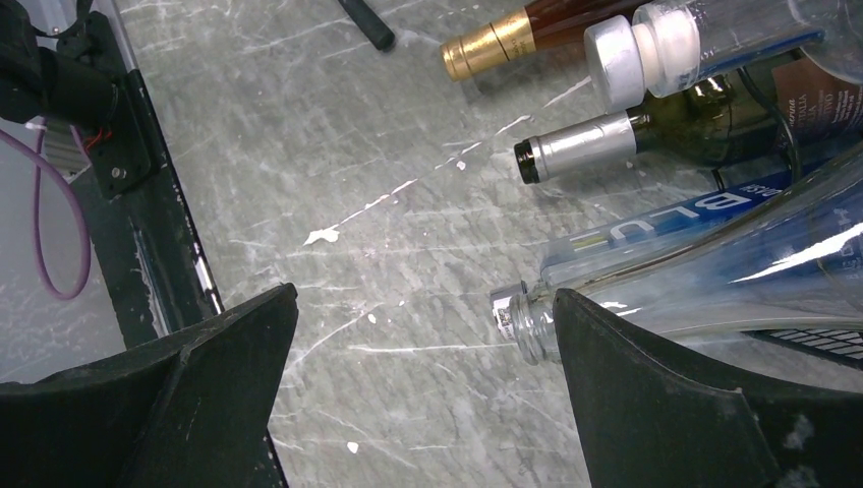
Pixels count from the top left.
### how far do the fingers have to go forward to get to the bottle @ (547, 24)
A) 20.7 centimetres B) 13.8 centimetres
A) 20.7 centimetres

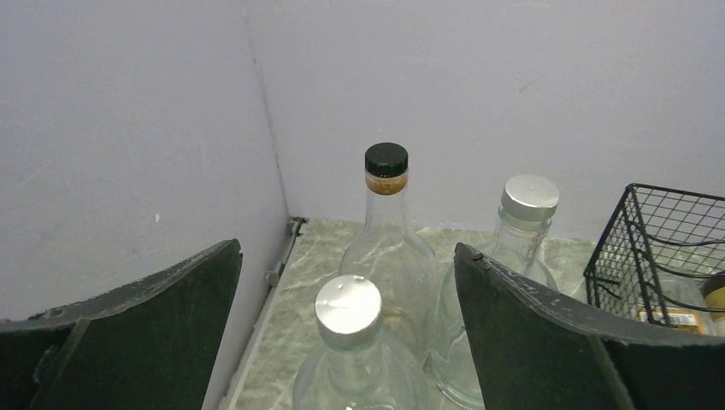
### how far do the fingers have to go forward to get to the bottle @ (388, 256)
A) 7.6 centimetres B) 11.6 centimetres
A) 7.6 centimetres

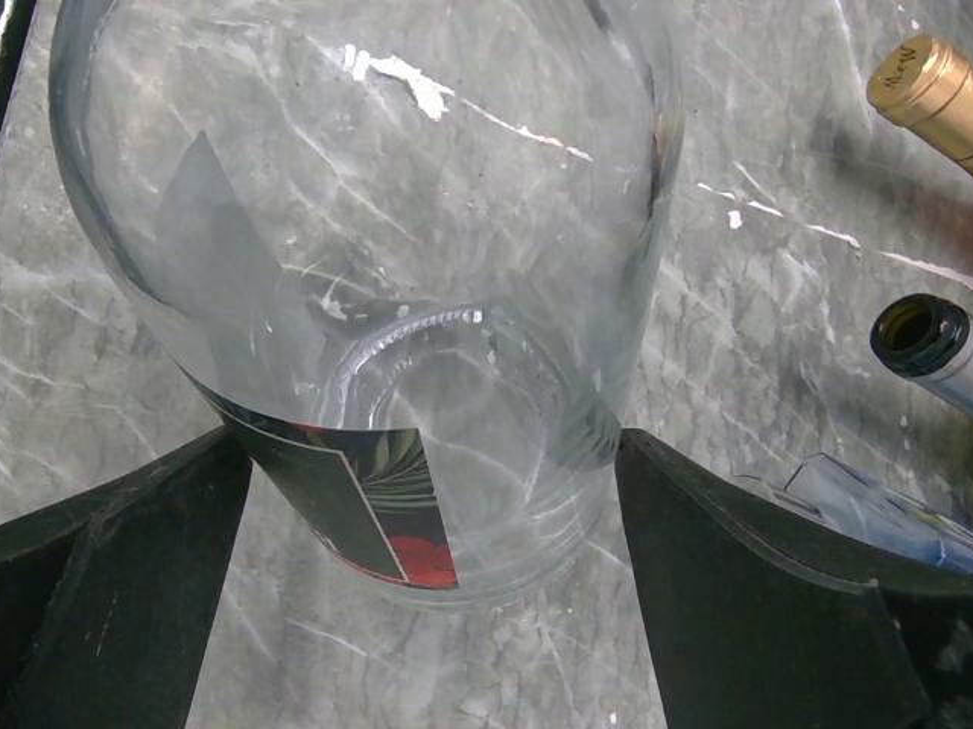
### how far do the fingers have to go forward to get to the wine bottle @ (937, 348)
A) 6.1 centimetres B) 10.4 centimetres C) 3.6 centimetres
A) 6.1 centimetres

